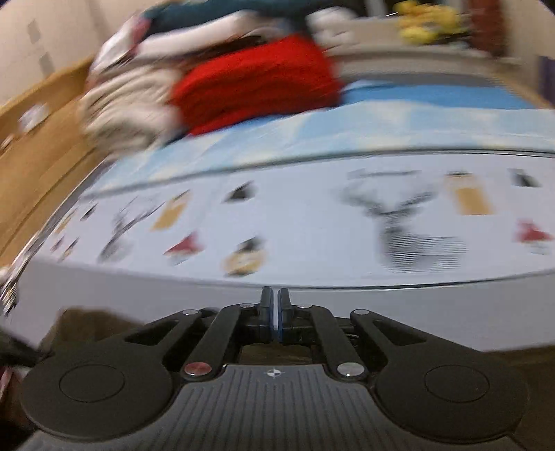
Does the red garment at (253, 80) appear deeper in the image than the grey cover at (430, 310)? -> yes
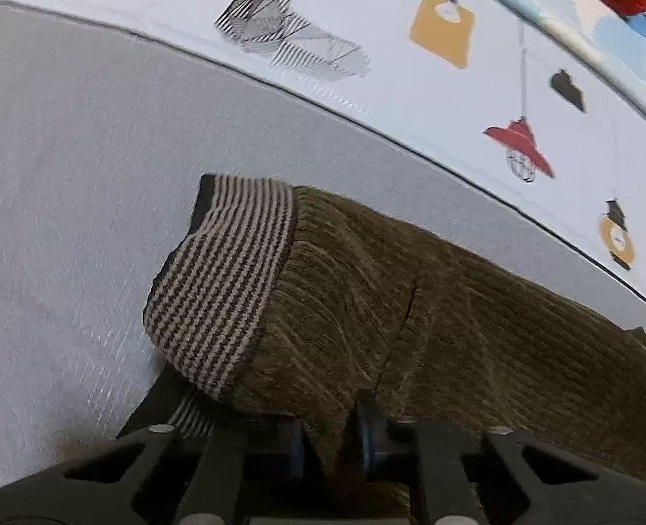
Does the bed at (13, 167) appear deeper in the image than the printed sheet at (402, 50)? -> no
